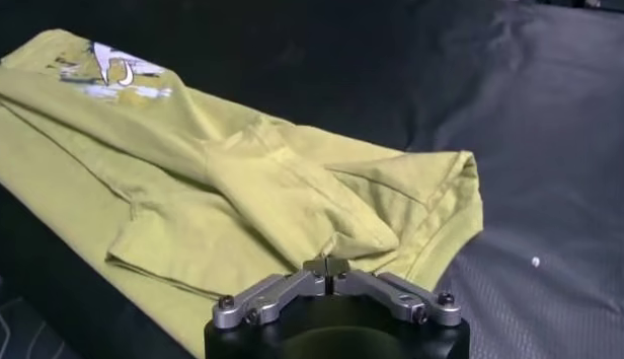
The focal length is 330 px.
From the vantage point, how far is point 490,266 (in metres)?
0.233

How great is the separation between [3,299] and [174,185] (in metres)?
0.149

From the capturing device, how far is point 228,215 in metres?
0.264

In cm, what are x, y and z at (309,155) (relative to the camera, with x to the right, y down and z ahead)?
(-0.2, -2.1, 29.2)

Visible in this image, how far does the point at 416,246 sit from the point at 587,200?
0.146 meters

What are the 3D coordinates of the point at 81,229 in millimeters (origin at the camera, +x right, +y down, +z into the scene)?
(-191, 42, 272)

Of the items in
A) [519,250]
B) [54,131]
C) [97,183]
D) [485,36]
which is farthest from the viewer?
[485,36]

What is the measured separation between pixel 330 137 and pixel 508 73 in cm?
21.7

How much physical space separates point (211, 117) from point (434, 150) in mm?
215

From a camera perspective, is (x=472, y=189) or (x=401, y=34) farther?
(x=401, y=34)

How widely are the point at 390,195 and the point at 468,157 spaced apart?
72 millimetres

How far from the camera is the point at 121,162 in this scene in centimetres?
31.1

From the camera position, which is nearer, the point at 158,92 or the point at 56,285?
the point at 56,285

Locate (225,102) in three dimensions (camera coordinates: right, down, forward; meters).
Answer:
(-0.088, -0.078, 0.341)

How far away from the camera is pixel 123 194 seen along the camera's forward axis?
286mm

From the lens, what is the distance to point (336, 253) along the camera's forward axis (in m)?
0.253

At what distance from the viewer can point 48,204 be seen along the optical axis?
0.951ft

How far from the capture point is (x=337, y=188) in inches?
10.50

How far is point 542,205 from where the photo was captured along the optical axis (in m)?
0.260

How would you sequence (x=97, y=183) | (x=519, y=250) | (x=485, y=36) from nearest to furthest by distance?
(x=519, y=250)
(x=97, y=183)
(x=485, y=36)

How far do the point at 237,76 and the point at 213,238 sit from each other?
0.222m

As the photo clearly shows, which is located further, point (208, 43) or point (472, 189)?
point (208, 43)

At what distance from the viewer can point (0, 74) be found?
0.387 meters
